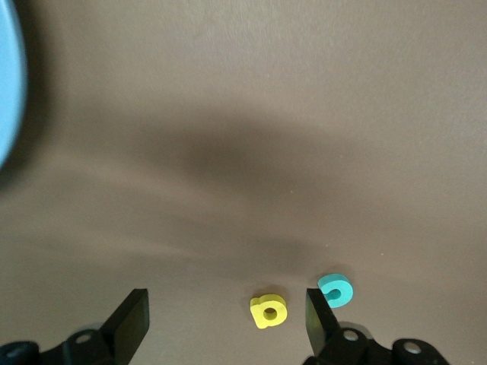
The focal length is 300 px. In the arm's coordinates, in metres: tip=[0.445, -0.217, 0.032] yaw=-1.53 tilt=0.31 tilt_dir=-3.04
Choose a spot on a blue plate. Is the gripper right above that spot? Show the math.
Blue plate: pixel (11, 102)
Going straight down, the gripper lands at: (229, 252)
Error right in the picture ~ -0.098 m
Error up in the picture ~ 0.106 m
Picture right, in the arm's axes = (cos(yaw), sin(yaw)) = (cos(-1.53), sin(-1.53)) = (0.041, -0.999)
Picture up, in the arm's axes = (-sin(yaw), cos(yaw)) = (0.999, 0.041)
Move = error right * picture right + error up * picture up = -0.098 * (0.041, -0.999) + 0.106 * (0.999, 0.041) = (0.102, 0.102) m
New position = tip + move = (0.445, -0.217) + (0.102, 0.102) = (0.547, -0.115) m
Length of the move = sqrt(0.102**2 + 0.102**2) = 0.144 m
Lined up (within 0.02 m)? 0.144 >= 0.02, so no
